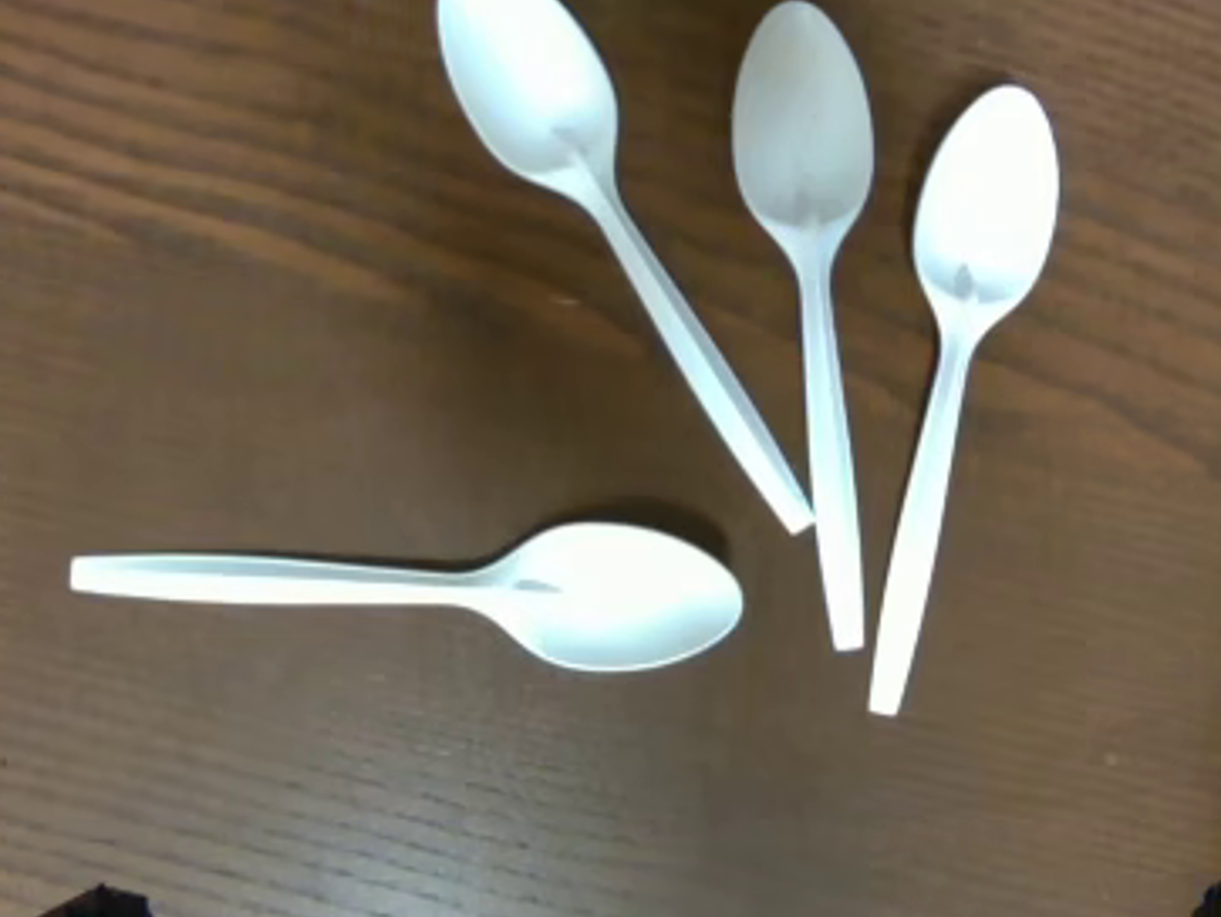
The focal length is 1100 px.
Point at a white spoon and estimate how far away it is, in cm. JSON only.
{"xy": [612, 598], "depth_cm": 28.1}
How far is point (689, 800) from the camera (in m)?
0.290
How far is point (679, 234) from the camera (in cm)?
29.3
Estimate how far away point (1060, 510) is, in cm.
30.3
